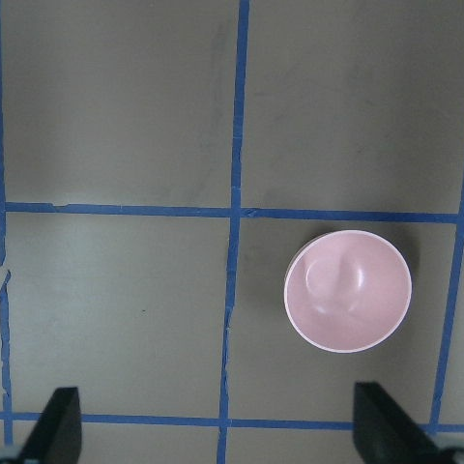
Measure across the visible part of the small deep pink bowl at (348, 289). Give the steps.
Actual span ≈ 11.7 cm
Edges: (284, 291), (412, 291)
Span in the image = 412 − 284 = 128 px
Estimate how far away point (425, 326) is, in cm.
48.2
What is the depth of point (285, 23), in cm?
42.9
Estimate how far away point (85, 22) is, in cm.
43.1
